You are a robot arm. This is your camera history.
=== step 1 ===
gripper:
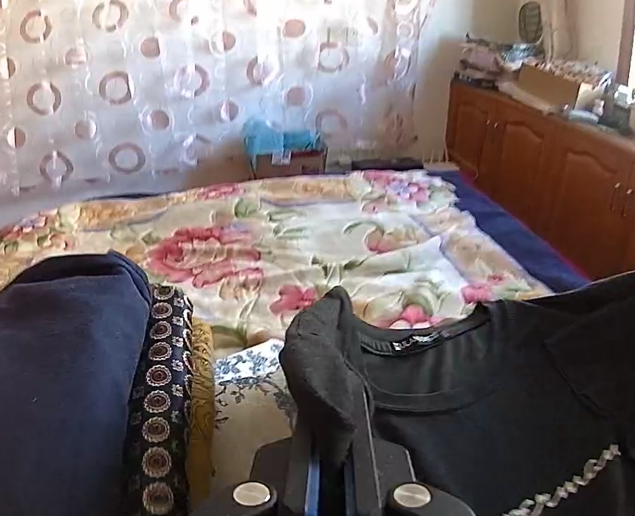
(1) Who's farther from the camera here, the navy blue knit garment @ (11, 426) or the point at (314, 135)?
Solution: The point at (314, 135).
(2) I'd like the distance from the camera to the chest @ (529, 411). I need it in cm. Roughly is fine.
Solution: 29cm.
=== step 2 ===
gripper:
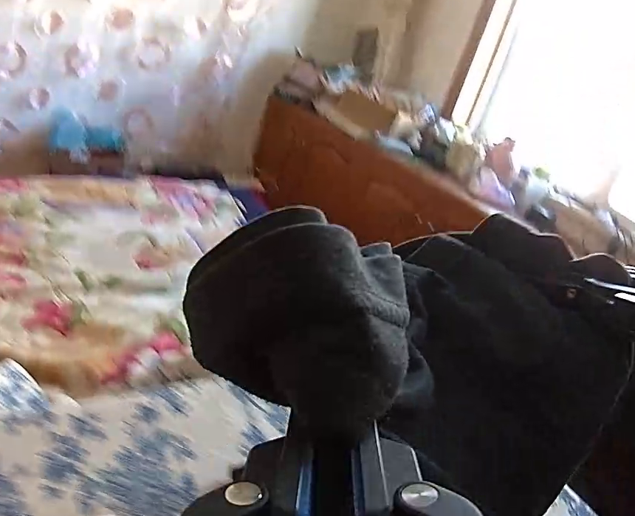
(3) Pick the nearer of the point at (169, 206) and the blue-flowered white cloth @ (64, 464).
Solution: The blue-flowered white cloth @ (64, 464).
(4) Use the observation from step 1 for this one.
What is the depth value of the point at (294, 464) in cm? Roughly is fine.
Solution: 9cm.
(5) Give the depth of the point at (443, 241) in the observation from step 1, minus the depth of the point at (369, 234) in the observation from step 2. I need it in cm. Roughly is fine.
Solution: -61cm.
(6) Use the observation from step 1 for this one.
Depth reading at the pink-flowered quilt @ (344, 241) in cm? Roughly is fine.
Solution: 109cm.
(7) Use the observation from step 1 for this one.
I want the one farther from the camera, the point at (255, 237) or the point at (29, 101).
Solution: The point at (29, 101).
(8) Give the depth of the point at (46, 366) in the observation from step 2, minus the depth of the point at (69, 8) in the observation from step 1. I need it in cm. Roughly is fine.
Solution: -85cm.
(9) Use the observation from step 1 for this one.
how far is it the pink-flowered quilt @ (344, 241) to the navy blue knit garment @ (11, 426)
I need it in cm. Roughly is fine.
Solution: 97cm.
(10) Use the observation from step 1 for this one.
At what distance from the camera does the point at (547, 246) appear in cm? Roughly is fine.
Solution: 110cm.
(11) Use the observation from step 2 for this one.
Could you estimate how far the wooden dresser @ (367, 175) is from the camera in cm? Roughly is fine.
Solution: 172cm.
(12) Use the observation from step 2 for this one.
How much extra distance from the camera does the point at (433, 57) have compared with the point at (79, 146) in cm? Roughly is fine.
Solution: 32cm.
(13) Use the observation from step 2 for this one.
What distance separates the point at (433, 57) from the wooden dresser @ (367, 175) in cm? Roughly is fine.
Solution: 73cm.
